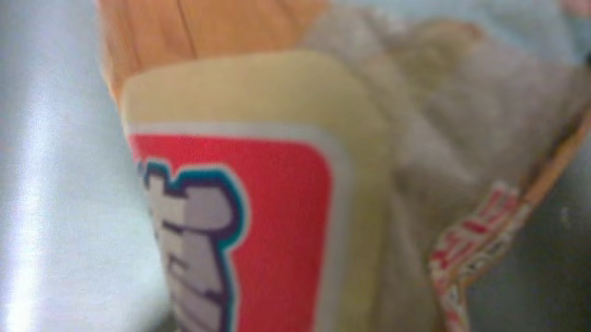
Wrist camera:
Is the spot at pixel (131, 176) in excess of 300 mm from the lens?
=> no
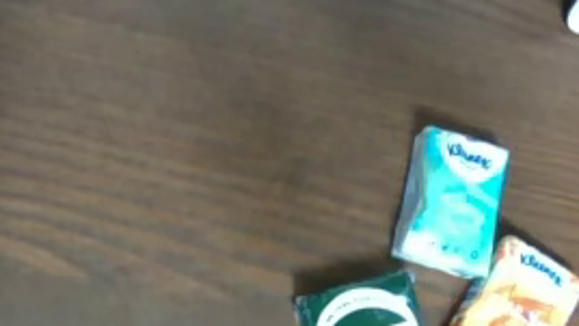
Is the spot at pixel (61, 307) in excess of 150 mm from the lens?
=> yes
